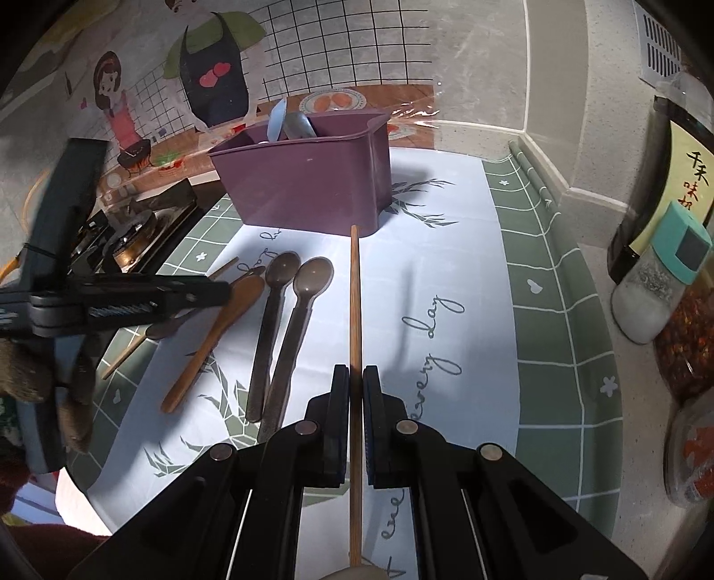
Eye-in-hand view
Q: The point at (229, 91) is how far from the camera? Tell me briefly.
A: From where the picture was taken, the point at (229, 91) is about 14.3 inches away.
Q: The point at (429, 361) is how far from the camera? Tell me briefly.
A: From where the picture was taken, the point at (429, 361) is about 6.8 inches away.
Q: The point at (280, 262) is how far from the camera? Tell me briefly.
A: From where the picture was taken, the point at (280, 262) is about 10.1 inches away.
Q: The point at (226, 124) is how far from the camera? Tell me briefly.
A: From where the picture was taken, the point at (226, 124) is about 16.7 inches away.
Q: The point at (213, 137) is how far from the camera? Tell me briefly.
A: From where the picture was taken, the point at (213, 137) is about 17.8 inches away.
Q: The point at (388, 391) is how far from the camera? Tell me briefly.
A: From where the picture was taken, the point at (388, 391) is about 6.5 inches away.
